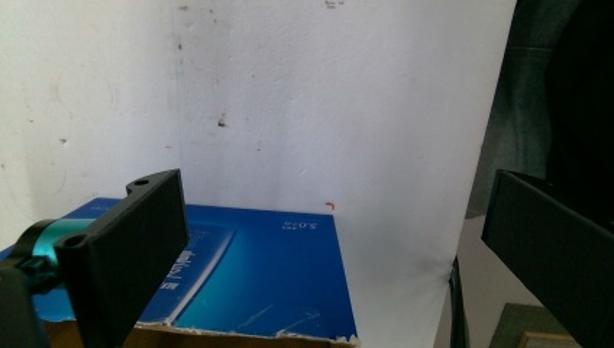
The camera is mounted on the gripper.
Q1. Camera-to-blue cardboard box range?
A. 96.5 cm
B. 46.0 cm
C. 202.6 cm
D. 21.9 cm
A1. D. 21.9 cm

